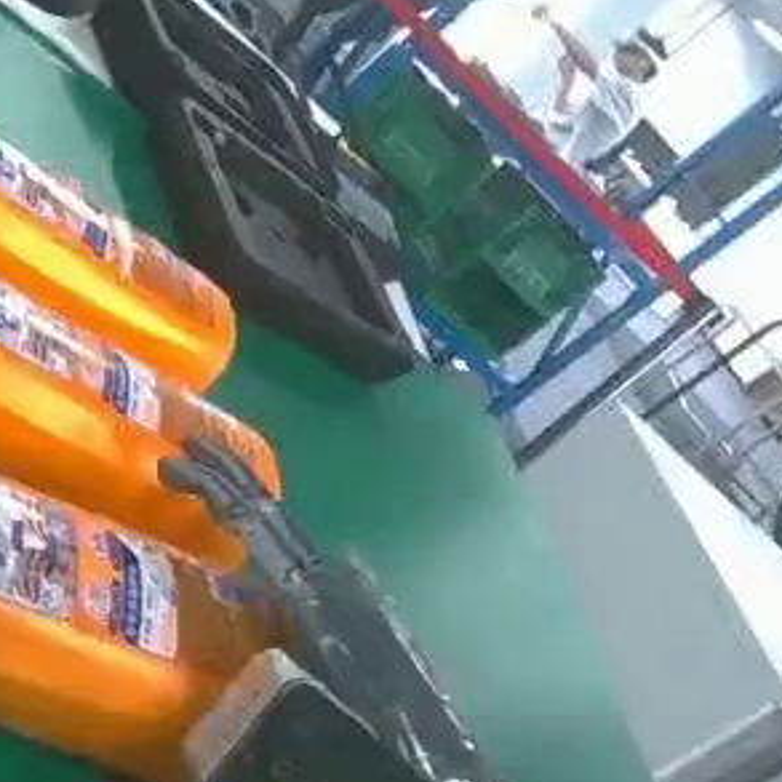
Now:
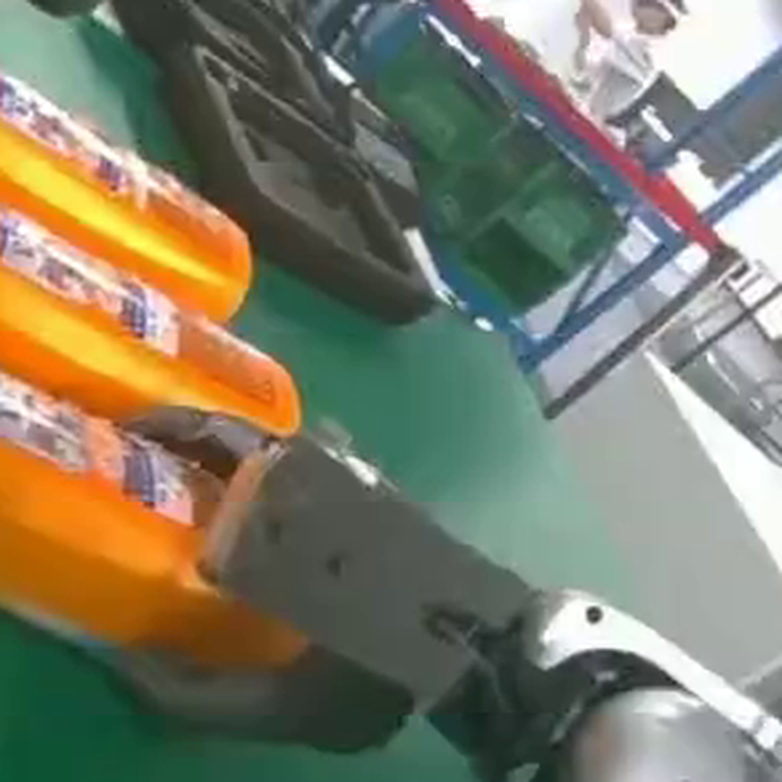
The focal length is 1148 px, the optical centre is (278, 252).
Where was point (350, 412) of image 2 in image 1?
[327, 471]
